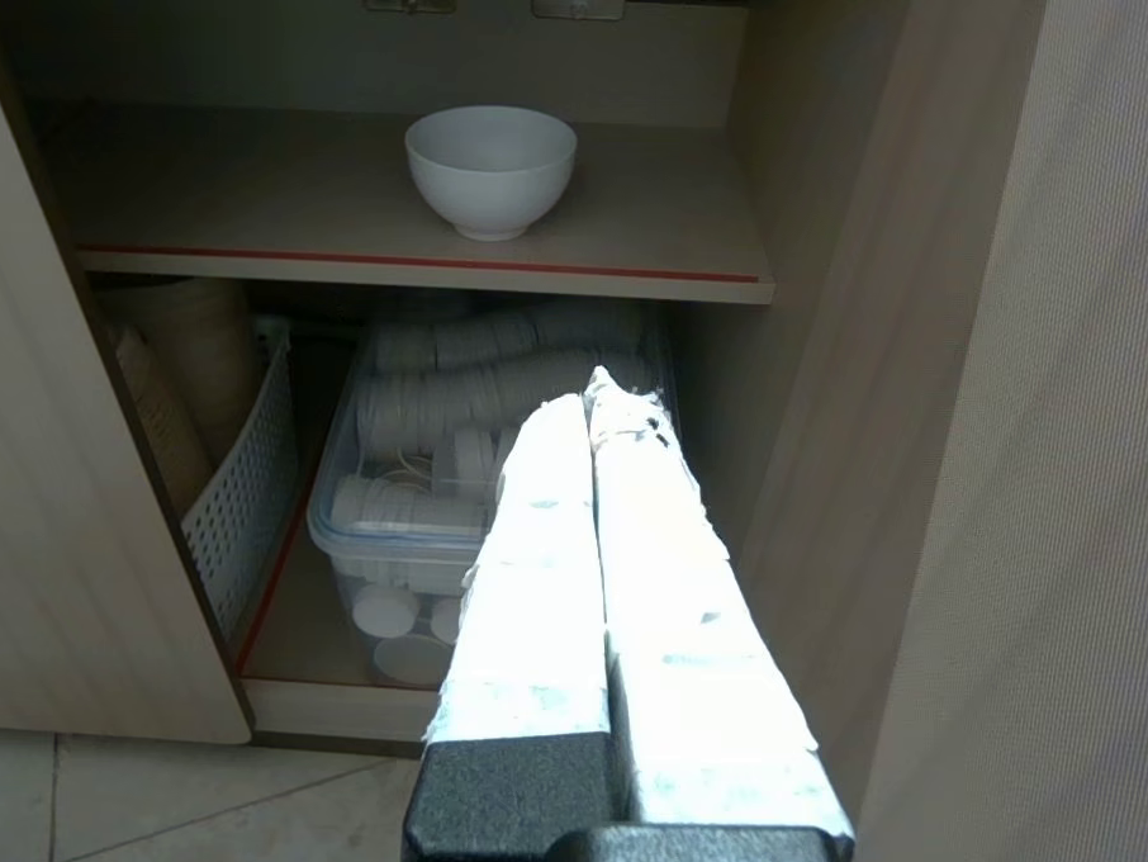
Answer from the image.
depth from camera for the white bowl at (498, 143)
Its depth is about 59.8 centimeters.
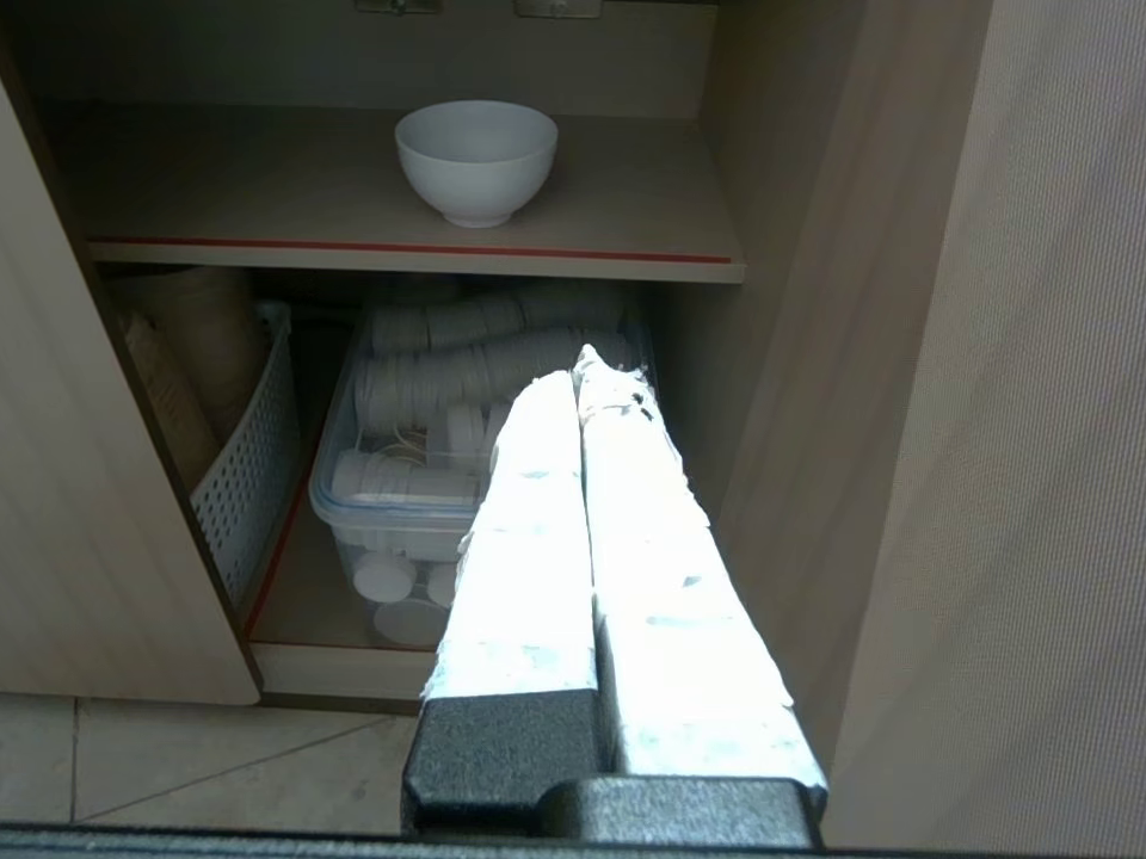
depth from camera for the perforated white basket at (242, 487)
Its depth is about 76.8 centimeters.
